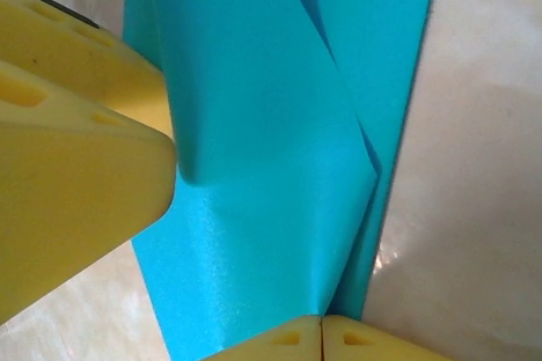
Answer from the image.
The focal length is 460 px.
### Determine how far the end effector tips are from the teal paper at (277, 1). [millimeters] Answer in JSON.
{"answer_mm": 68}

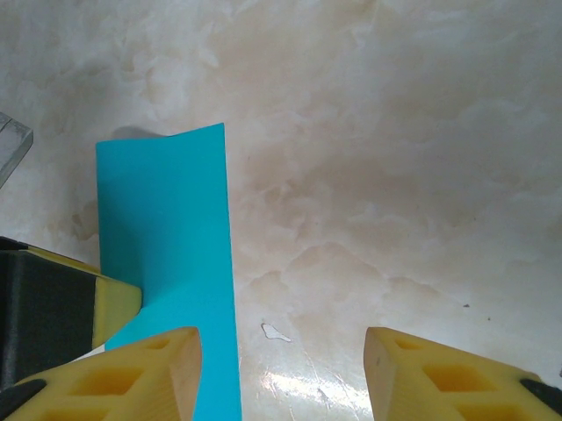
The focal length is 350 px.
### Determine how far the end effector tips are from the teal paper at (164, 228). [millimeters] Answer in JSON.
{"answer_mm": 136}

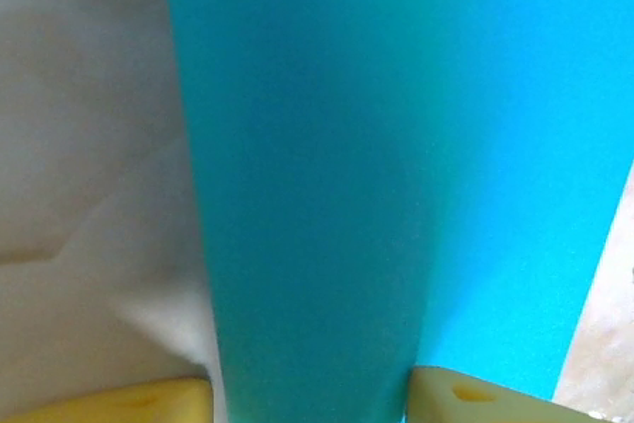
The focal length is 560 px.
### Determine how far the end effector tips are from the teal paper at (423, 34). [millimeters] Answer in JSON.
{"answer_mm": 60}

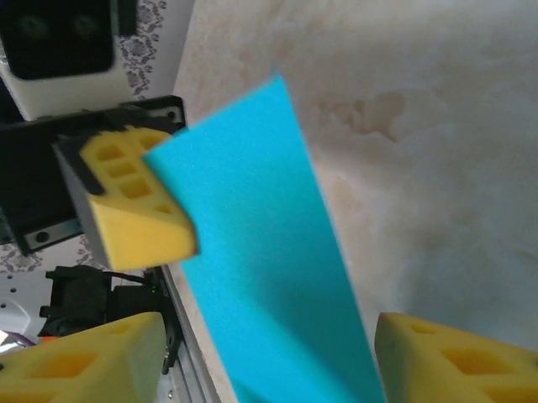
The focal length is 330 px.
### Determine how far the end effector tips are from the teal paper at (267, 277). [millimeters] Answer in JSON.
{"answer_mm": 15}

